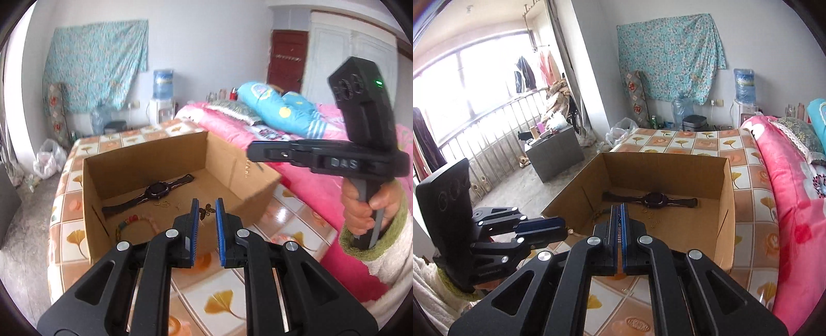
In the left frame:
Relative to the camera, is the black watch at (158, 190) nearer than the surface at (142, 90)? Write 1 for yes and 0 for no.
1
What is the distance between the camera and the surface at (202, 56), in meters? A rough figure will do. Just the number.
1.87
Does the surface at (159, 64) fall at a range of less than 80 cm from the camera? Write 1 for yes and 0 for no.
0
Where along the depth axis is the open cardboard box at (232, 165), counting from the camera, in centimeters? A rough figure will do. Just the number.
35
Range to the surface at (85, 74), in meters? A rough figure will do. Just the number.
1.17
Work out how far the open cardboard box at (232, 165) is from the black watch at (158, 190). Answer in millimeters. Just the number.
174
